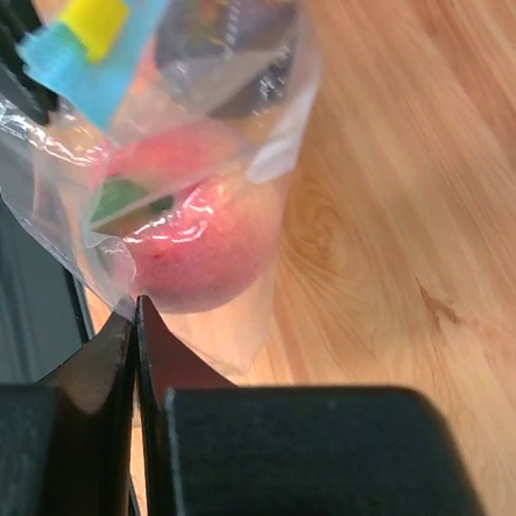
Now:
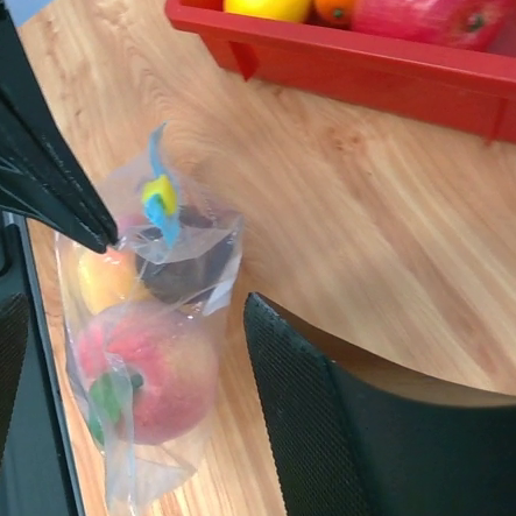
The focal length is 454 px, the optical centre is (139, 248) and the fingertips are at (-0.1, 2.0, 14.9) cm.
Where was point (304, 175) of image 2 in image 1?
[368, 8]
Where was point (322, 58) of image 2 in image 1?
out of view
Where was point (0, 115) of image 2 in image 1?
out of view
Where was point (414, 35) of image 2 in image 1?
out of view
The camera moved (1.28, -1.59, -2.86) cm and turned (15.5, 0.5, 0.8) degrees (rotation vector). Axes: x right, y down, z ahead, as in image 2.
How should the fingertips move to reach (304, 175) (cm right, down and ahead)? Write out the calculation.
Same point in image 1: (368, 8)
Lens distortion: small
Without the rotation = (368, 8) rotated by (-15.5, -0.5, -0.8) degrees = (339, 146)
Parallax in x = 339 - 304 = 35 px
Pixels from centre = 339 - 139 = 200 px
Depth = (focal length * move right - pixels from centre * move ahead) / parallax = (454 * 1.28 - 200 * (-2.86)) / 35 = (581.12 - (-572)) / 35 = 1153.12 / 35 = 32.9 cm
Right of the camera = (x - centre x) * depth / focal length = (304 - 139) * 32.9 / 454 = 12.0 cm
Down from the camera = (y - centre y) * depth / focal length = (175 - 248) * 32.9 / 454 = -5.3 cm
From the fingertips = (right, down, depth) - fingertips = (12.0, -5.3, 32.9) - (-0.1, 2.0, 14.9) = (12.1, -7.3, 18.0) cm
Between the fingers? no
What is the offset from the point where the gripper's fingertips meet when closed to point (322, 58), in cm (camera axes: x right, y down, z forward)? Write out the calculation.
Same point in image 1: out of view, so can't triangulate
Depth ~ 28.9 cm
Right of the camera ~ 11.8 cm
Down from the camera ~ -12.2 cm
From the fingertips = (right, down, depth) - fingertips = (11.8, -12.2, 28.9) - (-0.1, 2.0, 14.9) = (11.9, -14.2, 14.0) cm
Between the fingers? no
